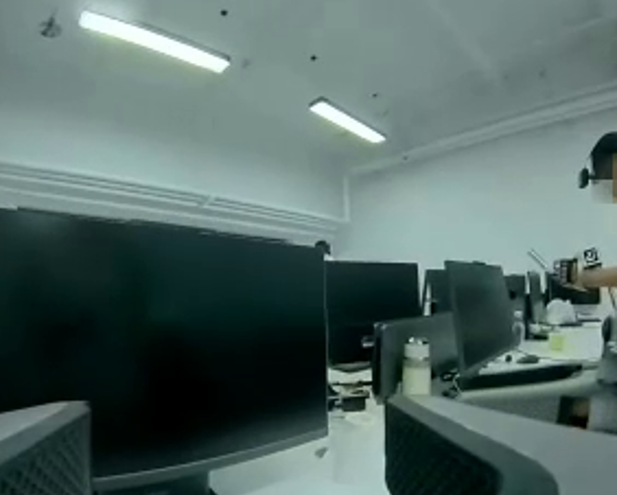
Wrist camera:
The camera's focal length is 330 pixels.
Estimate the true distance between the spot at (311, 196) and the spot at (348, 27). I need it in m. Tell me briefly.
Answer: Somewhere around 2.35 m.
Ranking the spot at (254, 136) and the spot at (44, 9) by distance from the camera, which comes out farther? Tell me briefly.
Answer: Farther: the spot at (254, 136)
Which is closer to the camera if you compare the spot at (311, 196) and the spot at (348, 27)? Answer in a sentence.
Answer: I'd say the spot at (348, 27).
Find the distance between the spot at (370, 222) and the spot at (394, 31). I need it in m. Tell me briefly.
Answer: Around 2.57 m, point to point.
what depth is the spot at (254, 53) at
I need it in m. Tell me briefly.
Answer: Roughly 2.97 m.
